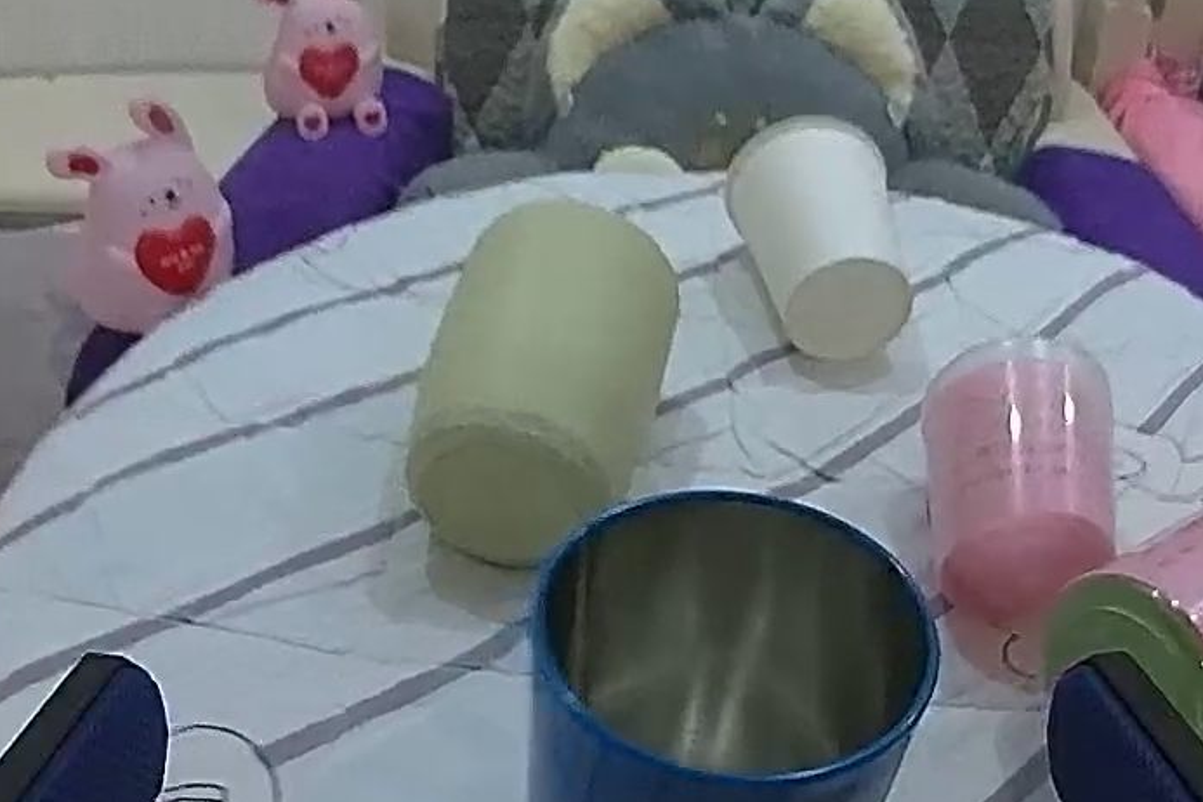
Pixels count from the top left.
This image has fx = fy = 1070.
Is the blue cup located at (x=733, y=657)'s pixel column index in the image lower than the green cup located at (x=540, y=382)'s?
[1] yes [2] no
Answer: 2
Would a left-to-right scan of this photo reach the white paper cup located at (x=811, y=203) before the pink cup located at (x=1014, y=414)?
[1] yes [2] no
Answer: 1
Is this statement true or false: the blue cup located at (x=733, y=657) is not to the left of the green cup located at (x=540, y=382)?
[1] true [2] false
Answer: 1
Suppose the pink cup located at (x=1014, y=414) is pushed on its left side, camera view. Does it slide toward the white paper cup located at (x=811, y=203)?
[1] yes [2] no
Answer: 2
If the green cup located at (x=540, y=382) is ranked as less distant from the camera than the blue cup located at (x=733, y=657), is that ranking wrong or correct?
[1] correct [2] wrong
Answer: 2
